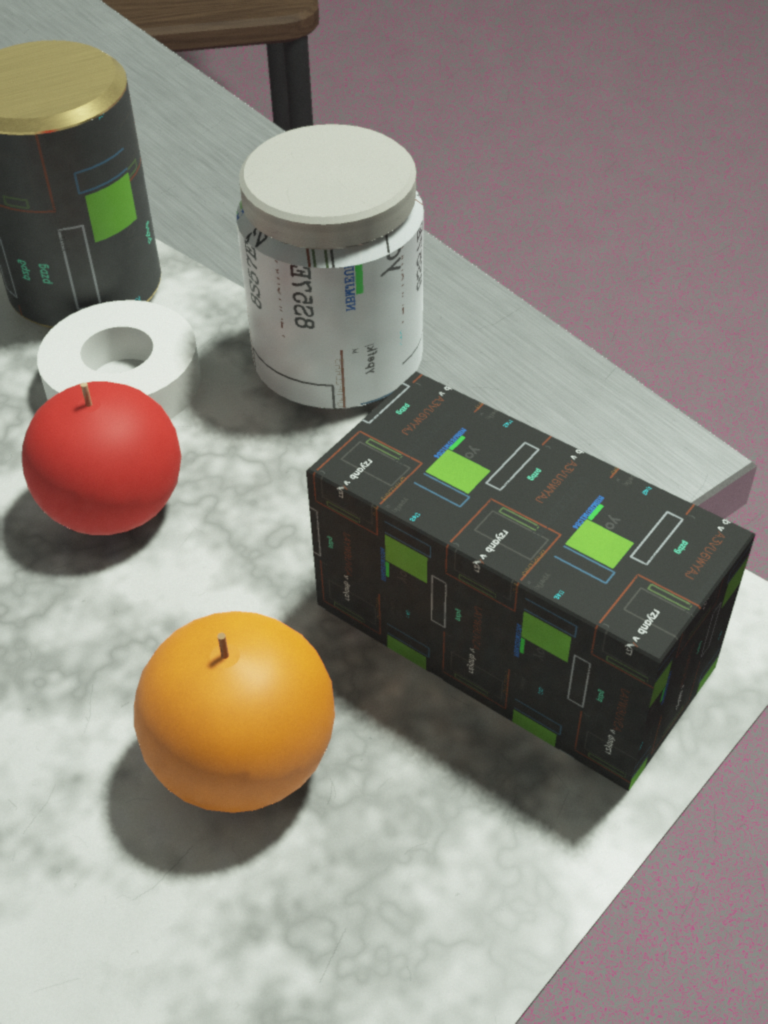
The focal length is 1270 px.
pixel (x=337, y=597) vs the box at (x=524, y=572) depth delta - 73 millimetres.
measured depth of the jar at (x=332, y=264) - 493 millimetres.
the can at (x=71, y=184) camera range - 536 millimetres.
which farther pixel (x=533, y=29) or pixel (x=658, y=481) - Pixel (x=533, y=29).
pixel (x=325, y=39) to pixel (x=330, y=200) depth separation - 1796 millimetres.
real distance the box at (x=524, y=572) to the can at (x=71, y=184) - 275 millimetres.
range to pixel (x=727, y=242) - 1848 millimetres.
